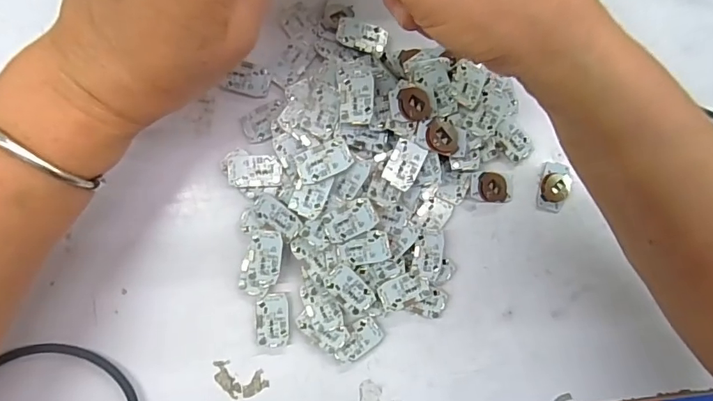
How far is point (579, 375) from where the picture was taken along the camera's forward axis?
0.951 feet

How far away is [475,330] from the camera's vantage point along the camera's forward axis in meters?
0.28

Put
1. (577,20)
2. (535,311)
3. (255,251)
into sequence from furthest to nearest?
(535,311) > (255,251) > (577,20)

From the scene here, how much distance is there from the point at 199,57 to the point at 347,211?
10.9 centimetres

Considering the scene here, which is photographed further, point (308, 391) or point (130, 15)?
point (308, 391)

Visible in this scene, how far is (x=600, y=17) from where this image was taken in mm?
174

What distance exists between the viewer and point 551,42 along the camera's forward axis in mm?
170

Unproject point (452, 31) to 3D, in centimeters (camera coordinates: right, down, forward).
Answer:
(3.7, -6.5, 18.0)

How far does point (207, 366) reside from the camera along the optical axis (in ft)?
0.88

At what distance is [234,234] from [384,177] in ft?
0.30

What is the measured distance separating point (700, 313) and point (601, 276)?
0.246ft

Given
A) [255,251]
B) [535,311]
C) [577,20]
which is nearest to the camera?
[577,20]

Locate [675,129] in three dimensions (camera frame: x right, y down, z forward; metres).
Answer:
(0.124, -0.028, 0.181)

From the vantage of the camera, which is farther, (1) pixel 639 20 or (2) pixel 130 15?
(1) pixel 639 20

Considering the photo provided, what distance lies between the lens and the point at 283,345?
27.0 centimetres

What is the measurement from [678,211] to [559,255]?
10.5 cm

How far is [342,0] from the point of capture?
282 millimetres

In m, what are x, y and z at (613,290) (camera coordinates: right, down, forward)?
(0.162, 0.057, 0.294)

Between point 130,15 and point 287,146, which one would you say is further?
point 287,146

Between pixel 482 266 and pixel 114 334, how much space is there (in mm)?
217

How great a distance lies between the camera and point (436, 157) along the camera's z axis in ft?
0.86

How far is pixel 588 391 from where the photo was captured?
29.0cm

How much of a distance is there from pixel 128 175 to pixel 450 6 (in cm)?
20.1
